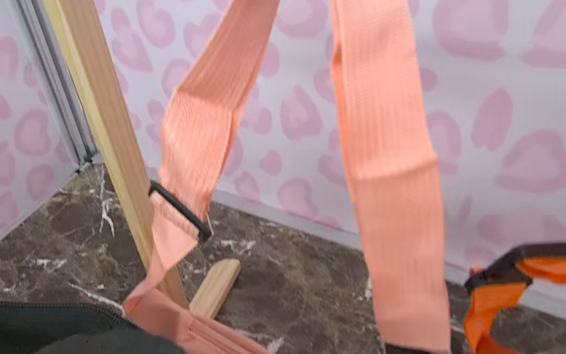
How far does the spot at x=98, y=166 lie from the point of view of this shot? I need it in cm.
71.6 cm.
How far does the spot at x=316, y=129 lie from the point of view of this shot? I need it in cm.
55.4 cm.
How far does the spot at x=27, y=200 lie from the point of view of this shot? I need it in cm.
71.2 cm.
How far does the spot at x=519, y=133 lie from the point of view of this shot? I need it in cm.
46.1 cm.
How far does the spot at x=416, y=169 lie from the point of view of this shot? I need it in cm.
21.6 cm.
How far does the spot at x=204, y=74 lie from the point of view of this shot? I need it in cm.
22.2 cm.
